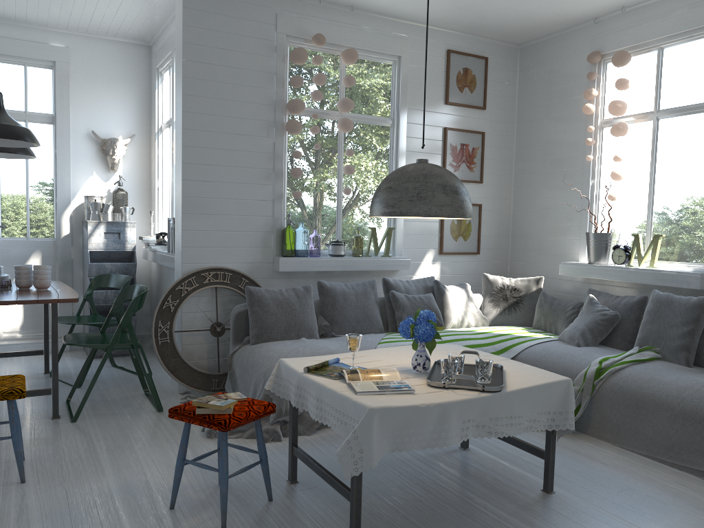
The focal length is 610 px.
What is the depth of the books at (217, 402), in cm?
316.7
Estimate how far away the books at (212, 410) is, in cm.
316.6
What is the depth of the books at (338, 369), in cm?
342.4
